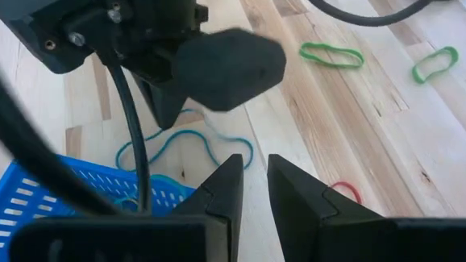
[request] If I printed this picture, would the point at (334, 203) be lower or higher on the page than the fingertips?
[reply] Lower.
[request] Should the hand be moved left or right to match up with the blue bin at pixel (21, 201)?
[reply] Left.
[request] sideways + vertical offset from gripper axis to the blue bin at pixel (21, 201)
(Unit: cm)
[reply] Left 16.2 centimetres; down 6.6 centimetres.
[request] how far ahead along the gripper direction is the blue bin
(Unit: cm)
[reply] 5.8 centimetres.
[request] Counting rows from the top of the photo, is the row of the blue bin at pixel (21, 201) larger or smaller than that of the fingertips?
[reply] Larger.
